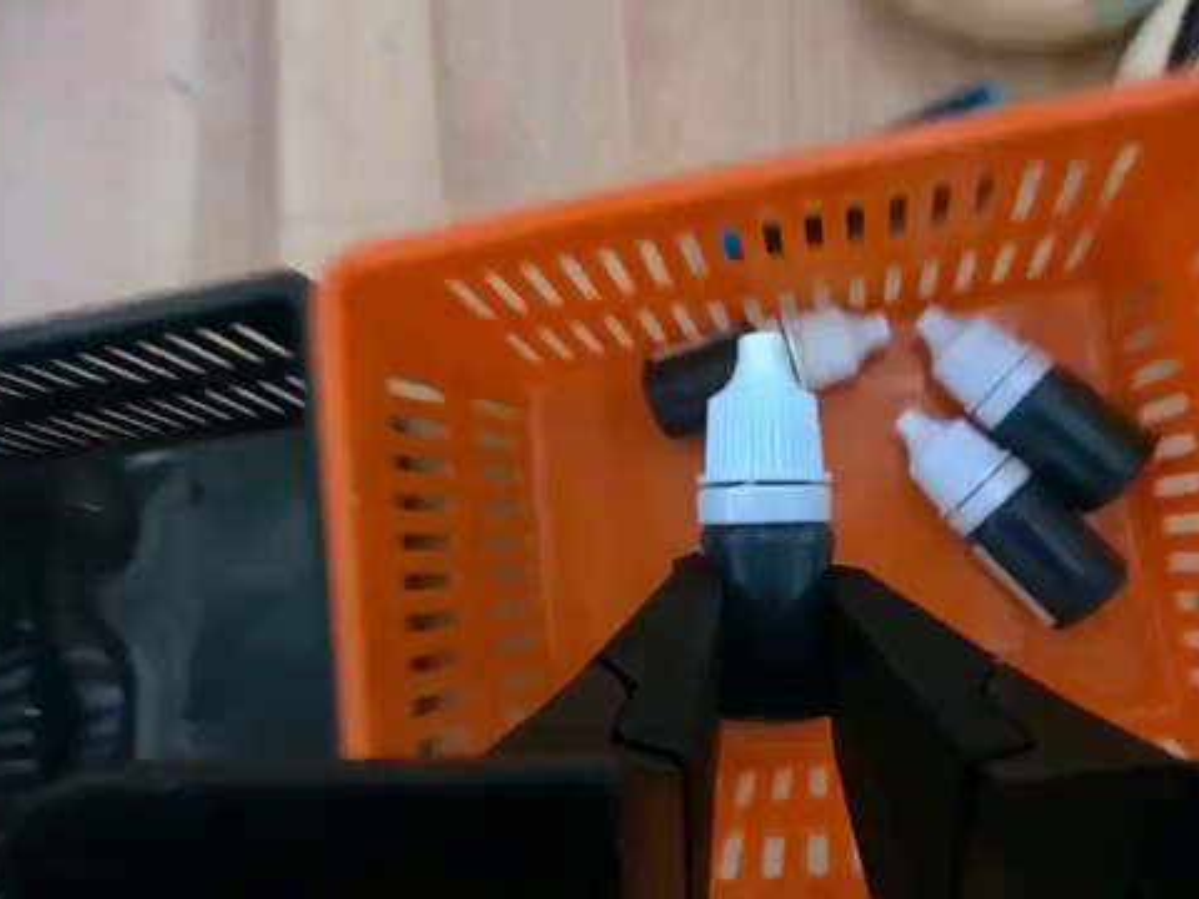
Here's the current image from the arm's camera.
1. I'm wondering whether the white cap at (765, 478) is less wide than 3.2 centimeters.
yes
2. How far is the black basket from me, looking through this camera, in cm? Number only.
20.3
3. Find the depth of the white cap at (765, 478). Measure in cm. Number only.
9.9
